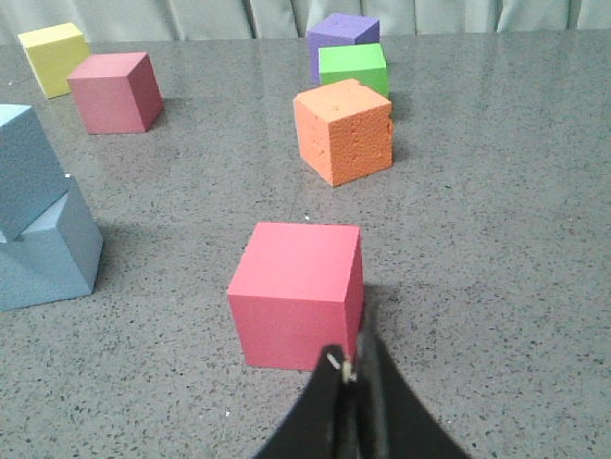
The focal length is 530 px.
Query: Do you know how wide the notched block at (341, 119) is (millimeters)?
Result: roughly 83 mm
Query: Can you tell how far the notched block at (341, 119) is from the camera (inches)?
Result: roughly 16.3 in
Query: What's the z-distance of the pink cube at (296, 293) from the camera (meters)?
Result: roughly 0.271 m
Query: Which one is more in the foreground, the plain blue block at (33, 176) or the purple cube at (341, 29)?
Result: the plain blue block
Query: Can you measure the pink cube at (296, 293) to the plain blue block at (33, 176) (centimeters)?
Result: roughly 18.6 cm
